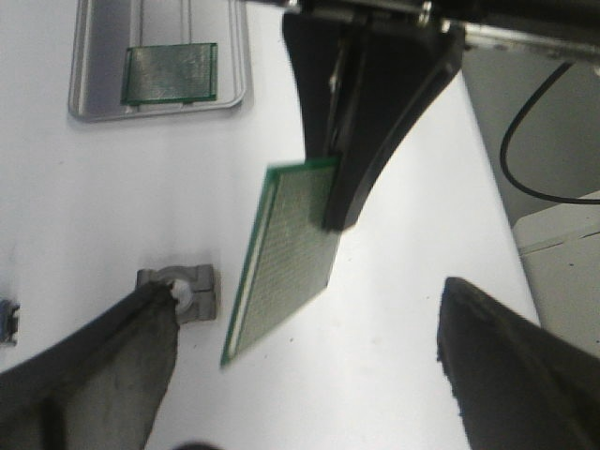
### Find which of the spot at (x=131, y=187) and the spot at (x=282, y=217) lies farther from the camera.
The more distant is the spot at (x=131, y=187).

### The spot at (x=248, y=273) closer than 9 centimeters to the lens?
Nope.

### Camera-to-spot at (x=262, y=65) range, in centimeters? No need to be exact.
Around 40 centimeters.

